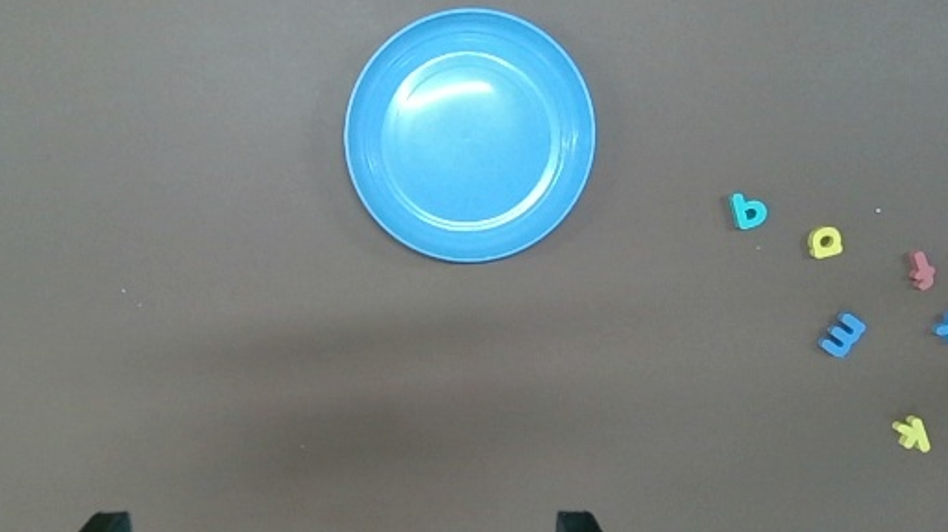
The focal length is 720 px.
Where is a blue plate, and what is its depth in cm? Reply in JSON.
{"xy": [470, 120], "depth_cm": 57.6}
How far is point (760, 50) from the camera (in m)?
0.582
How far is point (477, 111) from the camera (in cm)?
57.5
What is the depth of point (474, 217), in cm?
58.6
